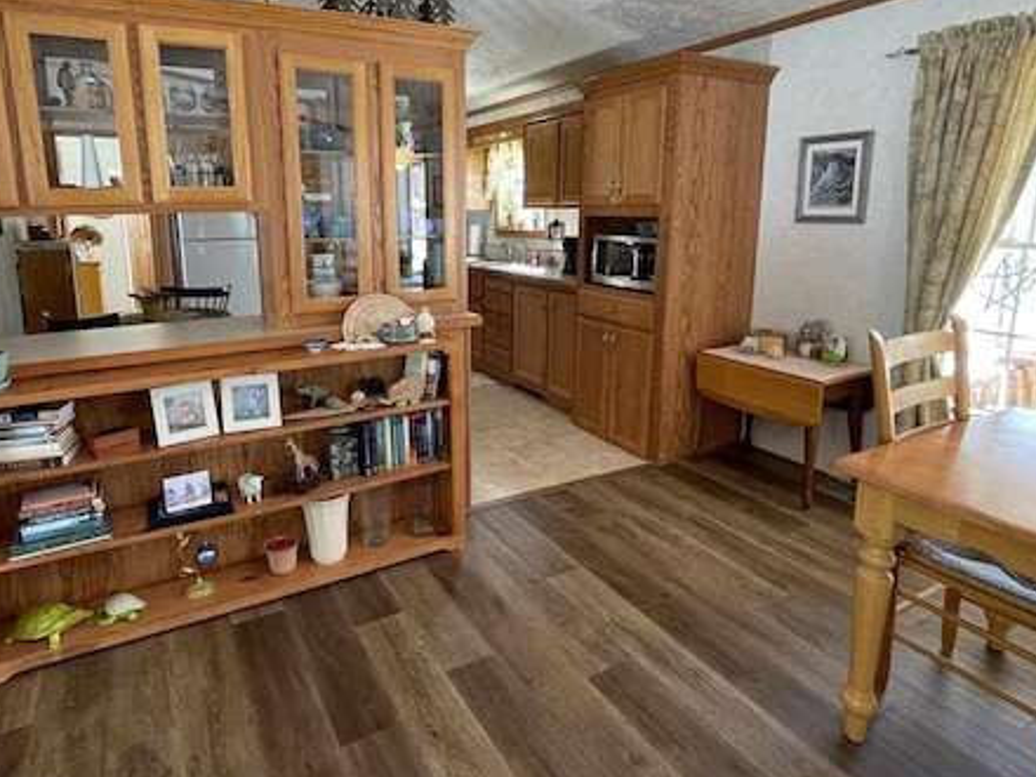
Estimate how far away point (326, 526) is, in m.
2.340
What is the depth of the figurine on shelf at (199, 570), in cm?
226.6
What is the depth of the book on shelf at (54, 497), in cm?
196.9
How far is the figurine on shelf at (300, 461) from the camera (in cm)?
230.1
